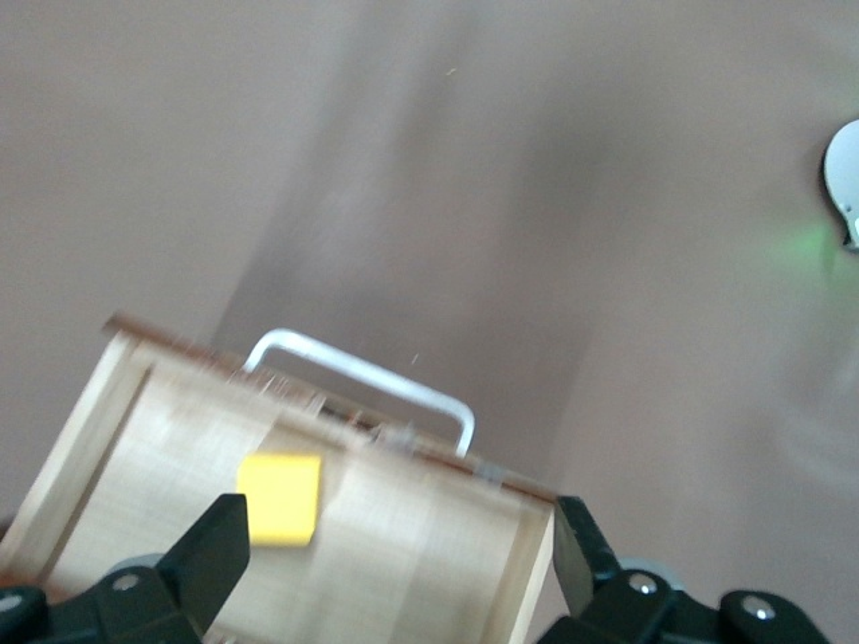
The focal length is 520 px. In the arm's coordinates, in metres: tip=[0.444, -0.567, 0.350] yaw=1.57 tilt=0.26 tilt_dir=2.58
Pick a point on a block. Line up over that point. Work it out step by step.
Block: pixel (279, 498)
Where the gripper would land: (379, 454)
Gap right in the image ≈ -0.068 m
Gap up in the image ≈ -0.027 m
Image right, in the arm's axes = (cos(yaw), sin(yaw)) = (cos(1.57), sin(1.57)) = (0.001, 1.000)
Image up, in the arm's axes = (-sin(yaw), cos(yaw)) = (-1.000, 0.001)
Move = gap right × image right + gap up × image up = -0.068 × (0.001, 1.000) + (-0.027) × (-1.000, 0.001) = (0.027, -0.068) m
Goal = tip + move = (0.444, -0.567) + (0.027, -0.068) = (0.471, -0.635) m
Length of the move = √(0.027² + (-0.068)²) = 0.073 m
Lined up before moving (within 0.02 m)? 0.073 ≥ 0.02, so no
